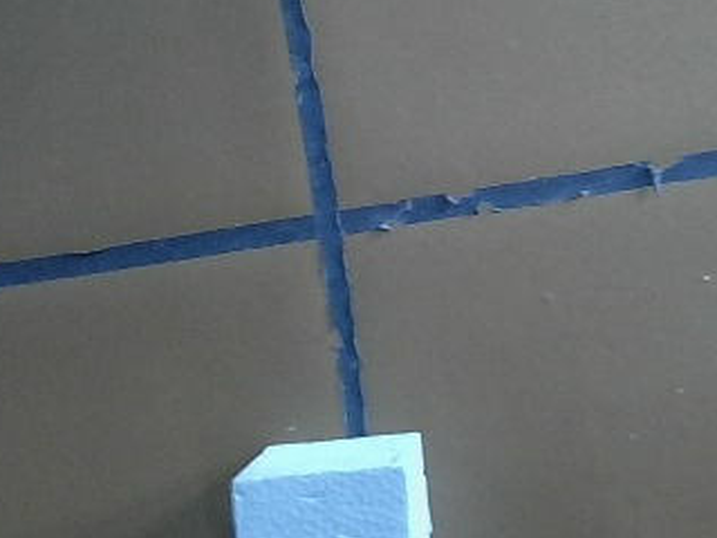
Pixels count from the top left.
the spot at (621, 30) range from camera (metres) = 0.39
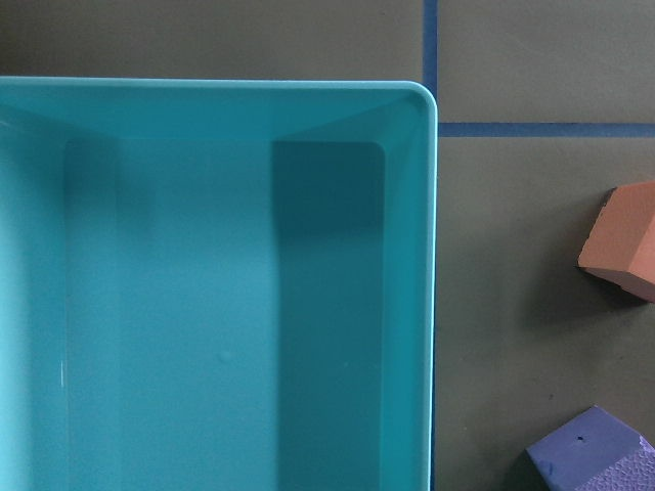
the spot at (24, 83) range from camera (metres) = 0.23
